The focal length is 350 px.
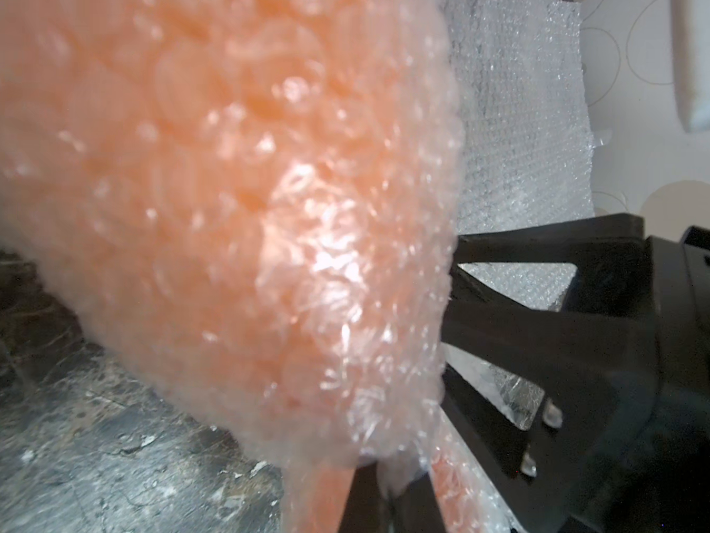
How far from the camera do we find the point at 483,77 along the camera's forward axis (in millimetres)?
289

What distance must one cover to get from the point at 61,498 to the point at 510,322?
16.0cm

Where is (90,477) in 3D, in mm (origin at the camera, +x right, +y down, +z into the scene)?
(-94, 70, 140)

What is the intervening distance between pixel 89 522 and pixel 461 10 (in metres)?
0.354

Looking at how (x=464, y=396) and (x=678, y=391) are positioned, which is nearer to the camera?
(x=678, y=391)

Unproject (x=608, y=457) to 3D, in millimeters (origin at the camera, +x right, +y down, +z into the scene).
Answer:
(58, 40, 77)

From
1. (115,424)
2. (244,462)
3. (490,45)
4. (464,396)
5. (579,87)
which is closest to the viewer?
(464,396)

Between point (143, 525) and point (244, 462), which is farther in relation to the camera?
point (244, 462)

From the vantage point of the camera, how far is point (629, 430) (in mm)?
71

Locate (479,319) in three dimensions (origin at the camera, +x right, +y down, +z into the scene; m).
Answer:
(0.035, 0.014, 0.096)

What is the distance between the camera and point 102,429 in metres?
0.142

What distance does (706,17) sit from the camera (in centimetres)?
5.9

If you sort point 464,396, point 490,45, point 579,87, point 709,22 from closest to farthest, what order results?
point 709,22 < point 464,396 < point 490,45 < point 579,87

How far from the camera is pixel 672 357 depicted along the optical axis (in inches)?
2.81

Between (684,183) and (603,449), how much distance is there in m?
0.545

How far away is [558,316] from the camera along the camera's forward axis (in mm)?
87

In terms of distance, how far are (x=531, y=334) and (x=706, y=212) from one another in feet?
1.791

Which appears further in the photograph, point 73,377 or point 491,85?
point 491,85

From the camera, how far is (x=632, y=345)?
0.074 meters

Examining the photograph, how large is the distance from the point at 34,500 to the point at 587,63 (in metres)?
0.671

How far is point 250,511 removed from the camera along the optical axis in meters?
0.177

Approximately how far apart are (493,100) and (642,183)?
33.8 centimetres

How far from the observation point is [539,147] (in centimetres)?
35.4
